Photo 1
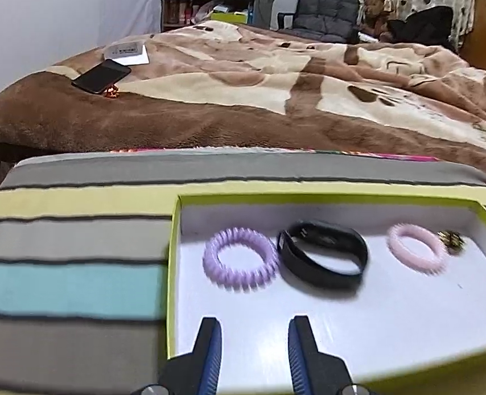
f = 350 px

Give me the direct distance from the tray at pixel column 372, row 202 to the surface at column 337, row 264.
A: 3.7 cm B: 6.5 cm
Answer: B
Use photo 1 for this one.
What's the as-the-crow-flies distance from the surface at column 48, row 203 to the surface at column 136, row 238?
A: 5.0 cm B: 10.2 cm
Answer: B
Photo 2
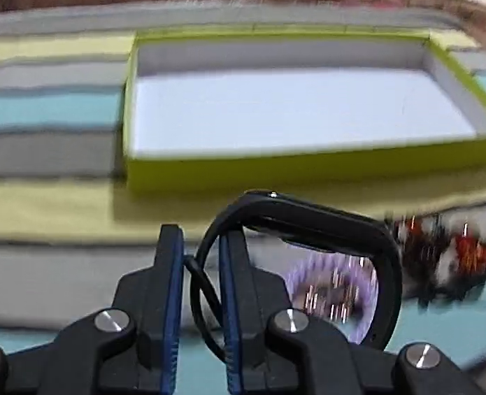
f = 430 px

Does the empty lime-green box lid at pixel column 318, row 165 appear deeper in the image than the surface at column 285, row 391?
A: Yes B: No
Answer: A
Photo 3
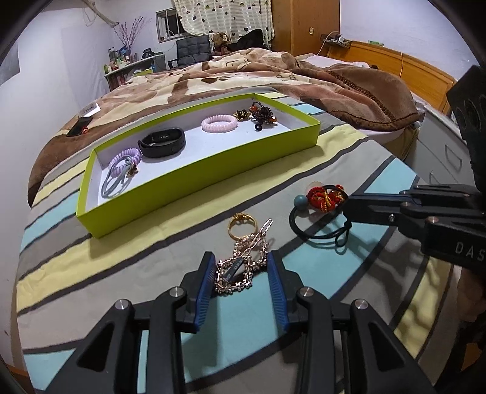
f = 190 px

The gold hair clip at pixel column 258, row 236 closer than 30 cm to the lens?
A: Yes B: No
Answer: A
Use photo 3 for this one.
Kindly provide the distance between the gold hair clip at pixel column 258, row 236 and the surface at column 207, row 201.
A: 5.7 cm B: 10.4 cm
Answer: A
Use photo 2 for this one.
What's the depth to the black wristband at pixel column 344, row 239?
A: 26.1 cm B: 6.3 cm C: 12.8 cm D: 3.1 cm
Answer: C
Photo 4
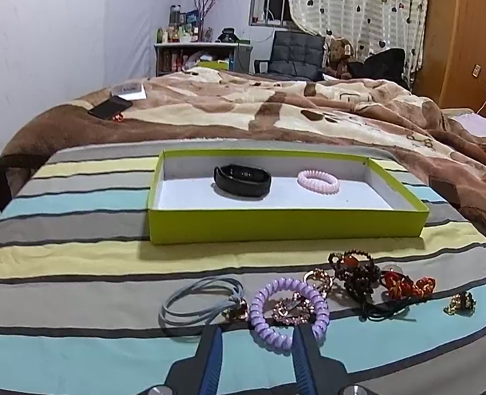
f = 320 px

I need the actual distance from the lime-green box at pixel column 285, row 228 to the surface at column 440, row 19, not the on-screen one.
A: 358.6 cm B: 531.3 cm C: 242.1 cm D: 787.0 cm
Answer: C
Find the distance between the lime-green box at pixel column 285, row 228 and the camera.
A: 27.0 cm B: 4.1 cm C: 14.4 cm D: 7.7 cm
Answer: A
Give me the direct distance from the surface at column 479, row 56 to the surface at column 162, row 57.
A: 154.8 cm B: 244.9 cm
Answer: B
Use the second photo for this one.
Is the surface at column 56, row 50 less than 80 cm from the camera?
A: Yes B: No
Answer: A
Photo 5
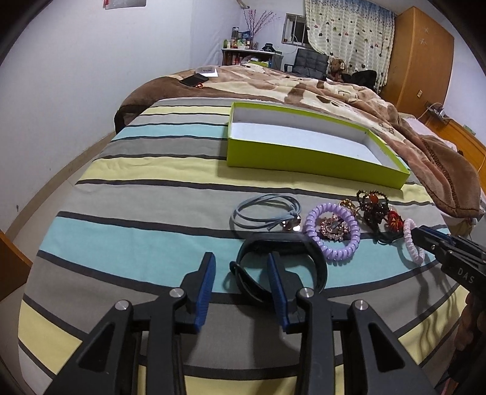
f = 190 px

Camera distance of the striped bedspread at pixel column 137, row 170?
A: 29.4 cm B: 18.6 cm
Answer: B
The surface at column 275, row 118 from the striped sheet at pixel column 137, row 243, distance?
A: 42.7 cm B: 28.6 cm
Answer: B
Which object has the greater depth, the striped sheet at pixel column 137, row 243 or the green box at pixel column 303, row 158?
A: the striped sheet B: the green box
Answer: B
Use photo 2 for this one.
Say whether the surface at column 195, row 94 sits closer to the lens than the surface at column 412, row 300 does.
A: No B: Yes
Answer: A
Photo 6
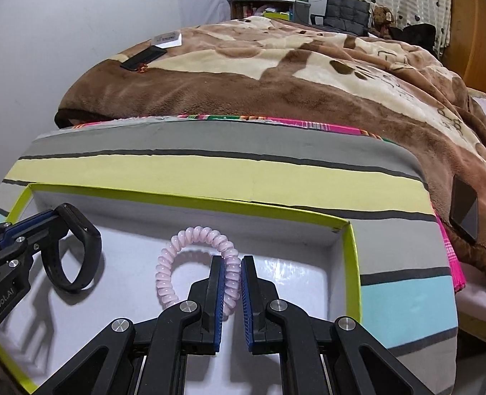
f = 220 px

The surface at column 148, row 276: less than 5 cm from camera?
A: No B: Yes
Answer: A
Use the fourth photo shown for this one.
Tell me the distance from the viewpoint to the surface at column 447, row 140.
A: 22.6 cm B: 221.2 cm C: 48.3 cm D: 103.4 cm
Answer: D
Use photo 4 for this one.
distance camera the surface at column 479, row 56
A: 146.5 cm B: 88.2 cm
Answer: A
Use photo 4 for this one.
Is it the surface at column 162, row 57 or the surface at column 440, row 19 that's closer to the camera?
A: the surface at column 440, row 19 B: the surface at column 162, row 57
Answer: A
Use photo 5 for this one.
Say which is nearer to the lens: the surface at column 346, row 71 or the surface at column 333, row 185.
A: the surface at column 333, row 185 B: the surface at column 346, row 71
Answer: A
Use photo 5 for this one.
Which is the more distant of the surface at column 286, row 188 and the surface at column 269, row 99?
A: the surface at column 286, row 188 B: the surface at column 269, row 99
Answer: B
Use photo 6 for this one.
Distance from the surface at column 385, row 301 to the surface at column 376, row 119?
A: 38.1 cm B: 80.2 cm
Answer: A
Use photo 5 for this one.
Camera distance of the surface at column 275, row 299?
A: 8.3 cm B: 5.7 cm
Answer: A
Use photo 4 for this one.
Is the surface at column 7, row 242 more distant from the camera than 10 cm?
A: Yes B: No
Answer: A
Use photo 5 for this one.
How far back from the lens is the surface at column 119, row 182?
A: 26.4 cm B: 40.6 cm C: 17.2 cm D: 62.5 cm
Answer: C
